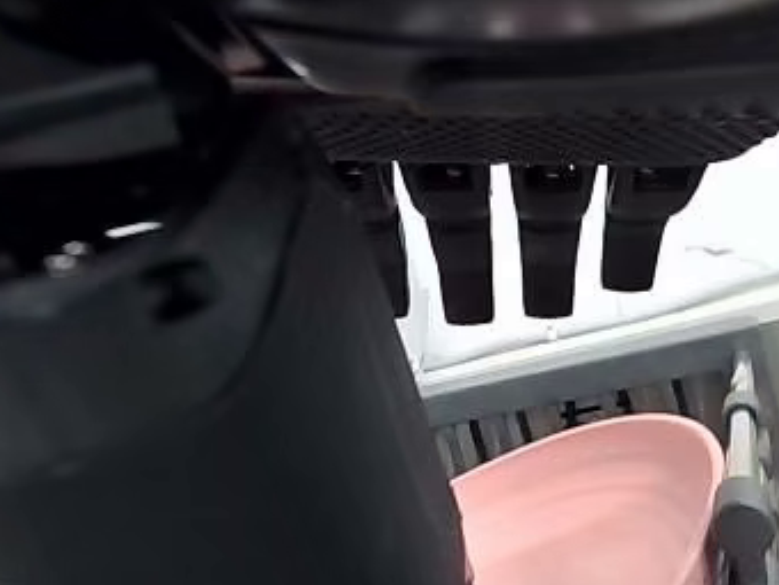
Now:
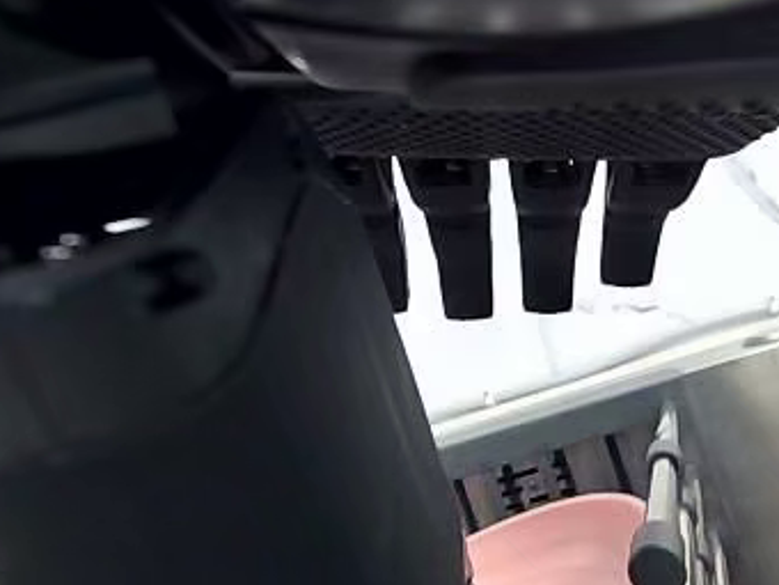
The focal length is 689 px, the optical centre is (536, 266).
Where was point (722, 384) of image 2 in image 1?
out of view
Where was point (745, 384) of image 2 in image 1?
out of view
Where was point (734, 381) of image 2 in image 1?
out of view
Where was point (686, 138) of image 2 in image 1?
on the gripper
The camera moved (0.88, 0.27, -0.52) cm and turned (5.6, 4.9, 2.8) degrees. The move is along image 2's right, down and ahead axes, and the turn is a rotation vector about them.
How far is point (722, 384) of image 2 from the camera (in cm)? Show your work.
Match in image 1: out of view, so can't triangulate
Depth by eye ≈ 34.5 cm
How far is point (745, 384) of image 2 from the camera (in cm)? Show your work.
Match in image 1: out of view, so can't triangulate
Depth by eye ≈ 34.1 cm
